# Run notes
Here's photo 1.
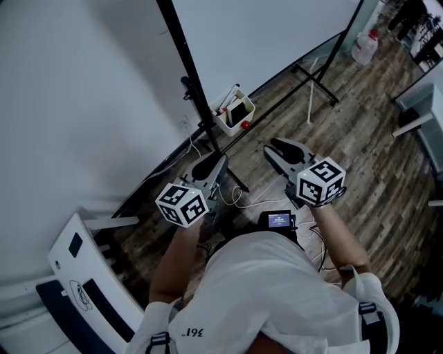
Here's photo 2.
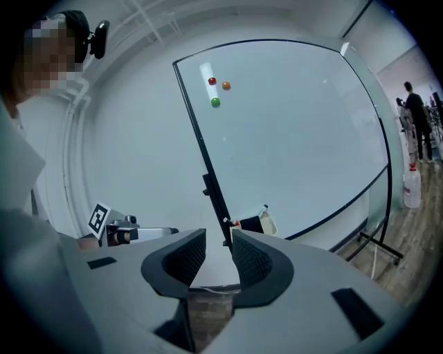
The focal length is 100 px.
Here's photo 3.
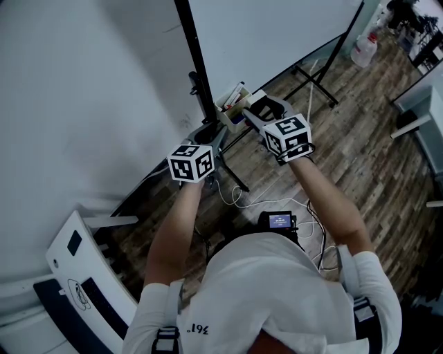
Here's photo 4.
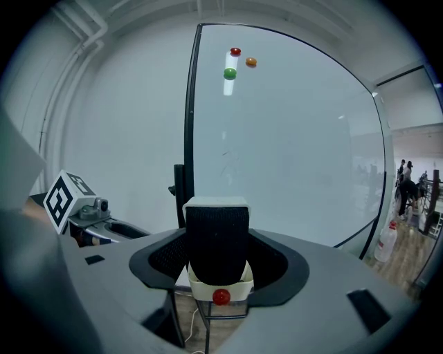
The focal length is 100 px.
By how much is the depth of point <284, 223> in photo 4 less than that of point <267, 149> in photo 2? 83 mm
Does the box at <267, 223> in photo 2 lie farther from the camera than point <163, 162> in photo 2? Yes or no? no
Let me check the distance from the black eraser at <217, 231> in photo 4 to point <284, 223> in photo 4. 223 mm
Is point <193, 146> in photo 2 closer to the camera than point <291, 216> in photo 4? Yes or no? no
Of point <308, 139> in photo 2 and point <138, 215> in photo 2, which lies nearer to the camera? point <308, 139> in photo 2
